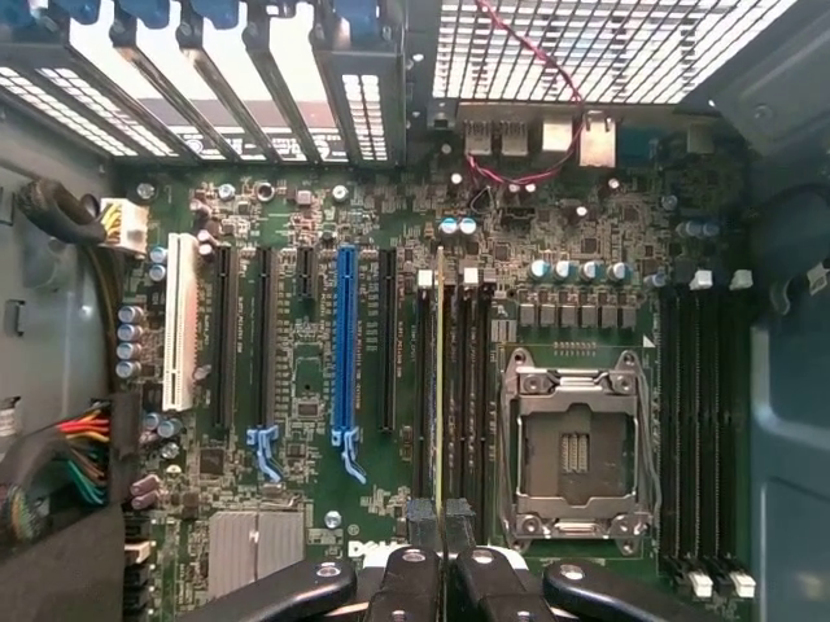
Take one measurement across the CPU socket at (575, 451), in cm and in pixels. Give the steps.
Real size ≈ 8.3 cm
Endpoints: (573, 537), (577, 370)
Size in pixels = √((577 - 573)² + (537 - 370)²) = 167 px
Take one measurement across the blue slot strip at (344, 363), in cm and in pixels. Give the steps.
Real size ≈ 10.9 cm
Endpoints: (340, 248), (349, 473)
Size in pixels = √((349 - 340)² + (473 - 248)²) = 225 px
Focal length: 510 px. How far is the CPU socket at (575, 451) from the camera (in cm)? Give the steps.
Depth = focal length × real size / size in pixels = 510 × 8.3 / 167 = 25.3 cm
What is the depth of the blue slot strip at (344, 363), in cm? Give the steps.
Depth = focal length × real size / size in pixels = 510 × 10.9 / 225 = 24.7 cm
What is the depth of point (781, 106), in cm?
19.3
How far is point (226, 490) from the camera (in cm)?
25.6
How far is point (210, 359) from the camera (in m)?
0.258
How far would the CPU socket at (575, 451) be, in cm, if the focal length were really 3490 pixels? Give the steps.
Depth = focal length × real size / size in pixels = 3490 × 8.3 / 167 = 173.5 cm
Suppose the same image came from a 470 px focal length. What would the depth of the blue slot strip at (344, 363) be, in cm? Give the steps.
Depth = focal length × real size / size in pixels = 470 × 10.9 / 225 = 22.8 cm
